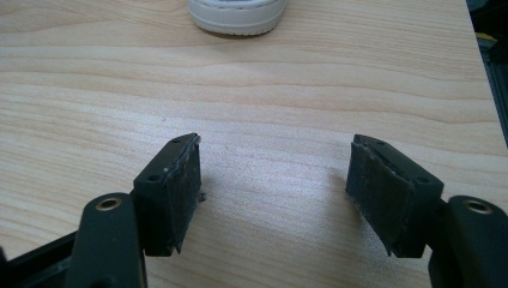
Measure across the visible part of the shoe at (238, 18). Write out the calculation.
Actual span ≈ 5.0 cm
Endpoints: (192, 18), (280, 18)
Span in pixels = 280 - 192 = 88 px
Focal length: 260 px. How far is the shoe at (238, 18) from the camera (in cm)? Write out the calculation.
Depth = focal length · actual span / span in pixels = 260 · 5.0 / 88 = 14.8 cm
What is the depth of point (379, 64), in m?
0.141
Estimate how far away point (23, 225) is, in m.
0.099
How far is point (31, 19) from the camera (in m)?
0.157
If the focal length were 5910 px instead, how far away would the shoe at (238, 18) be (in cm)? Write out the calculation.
Depth = focal length · actual span / span in pixels = 5910 · 5.0 / 88 = 335.8 cm
